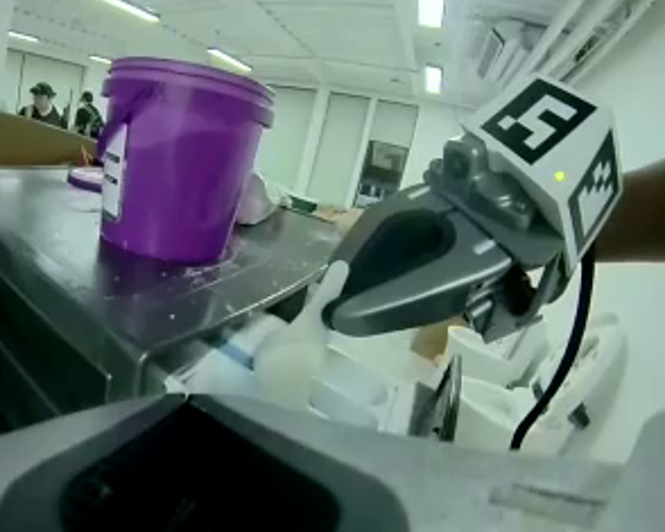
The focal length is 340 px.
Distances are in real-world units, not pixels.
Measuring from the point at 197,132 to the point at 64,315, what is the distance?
0.554 ft

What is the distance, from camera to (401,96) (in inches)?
199.38

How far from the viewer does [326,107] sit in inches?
200.99

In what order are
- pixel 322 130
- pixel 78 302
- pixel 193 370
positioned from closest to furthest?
pixel 78 302 → pixel 193 370 → pixel 322 130

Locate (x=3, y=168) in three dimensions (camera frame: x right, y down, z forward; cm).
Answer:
(-52.2, -15.6, 36.5)

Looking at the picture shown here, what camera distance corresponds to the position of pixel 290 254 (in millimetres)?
411

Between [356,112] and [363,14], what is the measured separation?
205.4 centimetres

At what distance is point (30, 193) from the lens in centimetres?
30.3

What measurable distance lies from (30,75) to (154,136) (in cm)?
521.3

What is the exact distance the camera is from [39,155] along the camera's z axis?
77.0 centimetres

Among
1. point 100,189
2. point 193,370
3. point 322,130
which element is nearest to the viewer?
point 193,370

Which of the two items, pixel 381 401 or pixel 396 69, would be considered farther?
pixel 396 69

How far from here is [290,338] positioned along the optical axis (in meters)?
0.19

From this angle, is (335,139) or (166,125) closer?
(166,125)

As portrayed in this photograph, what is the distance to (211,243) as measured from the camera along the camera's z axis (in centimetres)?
30.0

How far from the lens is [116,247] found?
258 mm

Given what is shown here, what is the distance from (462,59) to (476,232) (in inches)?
168.87

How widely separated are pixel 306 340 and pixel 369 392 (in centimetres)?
11.7

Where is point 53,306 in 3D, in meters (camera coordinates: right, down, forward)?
(-0.174, 0.033, 0.170)

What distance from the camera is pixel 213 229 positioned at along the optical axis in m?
0.29

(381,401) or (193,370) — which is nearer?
(193,370)

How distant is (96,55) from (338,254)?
5.31m

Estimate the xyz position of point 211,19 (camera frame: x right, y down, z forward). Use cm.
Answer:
(-121.3, -298.8, 334.4)
